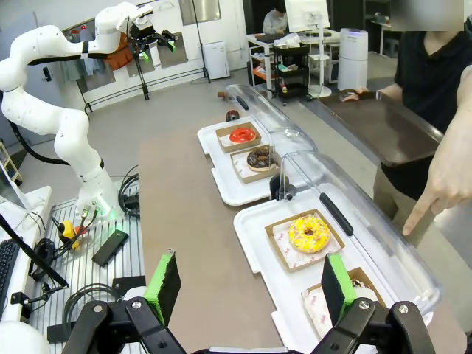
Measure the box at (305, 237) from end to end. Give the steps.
Physical size ≈ 14.5 cm
Opposite edges: (275, 251), (332, 226)
Apparent size = √((332 - 275)² + (251 - 226)²) = 62 px
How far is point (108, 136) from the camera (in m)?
3.009
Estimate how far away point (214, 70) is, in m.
3.900
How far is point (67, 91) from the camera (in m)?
3.217
